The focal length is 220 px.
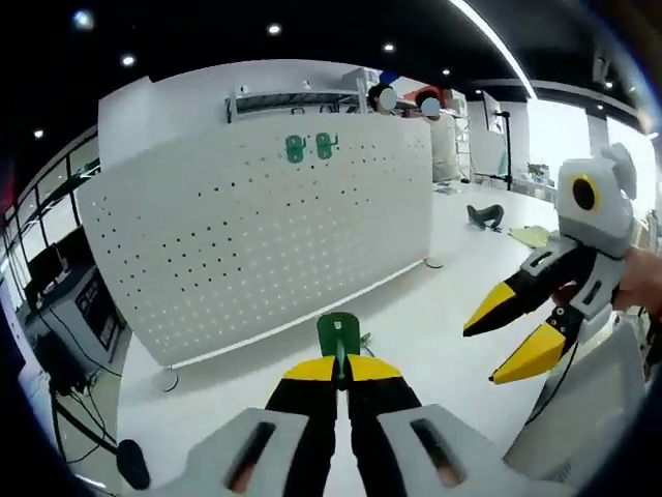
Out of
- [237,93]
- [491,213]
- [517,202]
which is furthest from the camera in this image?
[237,93]

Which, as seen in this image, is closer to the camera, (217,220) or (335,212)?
(217,220)

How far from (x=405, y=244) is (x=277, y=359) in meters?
0.384

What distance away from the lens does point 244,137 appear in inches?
10.23

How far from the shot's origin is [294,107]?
2343 millimetres

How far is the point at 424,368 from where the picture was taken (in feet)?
0.944

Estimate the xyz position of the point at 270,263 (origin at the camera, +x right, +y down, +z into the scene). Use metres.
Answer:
(-0.109, 0.016, 0.349)

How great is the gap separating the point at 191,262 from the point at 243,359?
7.64 inches

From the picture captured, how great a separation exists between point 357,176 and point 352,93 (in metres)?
2.478

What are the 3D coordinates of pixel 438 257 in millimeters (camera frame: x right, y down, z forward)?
(293, 11, 586)

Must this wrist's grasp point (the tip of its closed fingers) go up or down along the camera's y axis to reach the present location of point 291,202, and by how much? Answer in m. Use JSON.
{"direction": "up", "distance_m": 0.131}

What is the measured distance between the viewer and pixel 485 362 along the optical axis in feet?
0.860

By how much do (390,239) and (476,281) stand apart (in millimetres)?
247

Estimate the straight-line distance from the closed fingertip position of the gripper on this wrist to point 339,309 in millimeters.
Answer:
330

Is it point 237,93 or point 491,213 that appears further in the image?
point 237,93

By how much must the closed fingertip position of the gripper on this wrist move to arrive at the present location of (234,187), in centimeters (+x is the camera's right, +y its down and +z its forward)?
(-14.4, -14.4, 15.5)

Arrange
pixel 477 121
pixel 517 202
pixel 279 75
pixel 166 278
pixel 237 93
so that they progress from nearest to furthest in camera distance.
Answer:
pixel 166 278 < pixel 517 202 < pixel 237 93 < pixel 279 75 < pixel 477 121

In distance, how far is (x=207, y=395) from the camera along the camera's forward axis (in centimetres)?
26.0

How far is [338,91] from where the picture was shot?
79.86 inches

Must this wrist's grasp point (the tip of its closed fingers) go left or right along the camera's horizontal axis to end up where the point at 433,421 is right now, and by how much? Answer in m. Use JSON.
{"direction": "right", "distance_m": 0.031}

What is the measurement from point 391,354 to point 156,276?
0.395 metres

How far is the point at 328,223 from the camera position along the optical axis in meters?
0.383

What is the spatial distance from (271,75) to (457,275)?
3036mm

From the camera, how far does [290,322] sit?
0.410 metres

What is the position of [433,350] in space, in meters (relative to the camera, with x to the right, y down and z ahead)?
(0.163, 0.162, 0.315)

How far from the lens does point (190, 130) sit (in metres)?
1.790

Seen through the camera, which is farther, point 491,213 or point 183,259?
point 491,213
